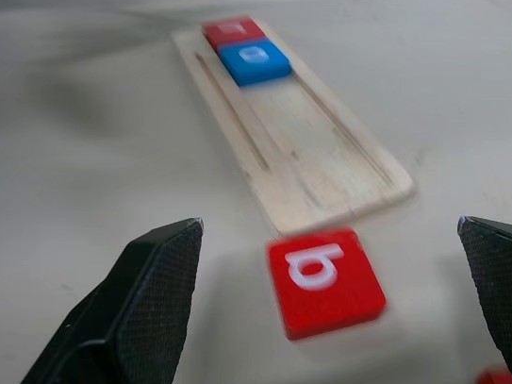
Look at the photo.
The red block near <328, 290> — how wide is it in reality? Reply in plain English.
The red block near <328, 290> has a width of 2.9 centimeters.
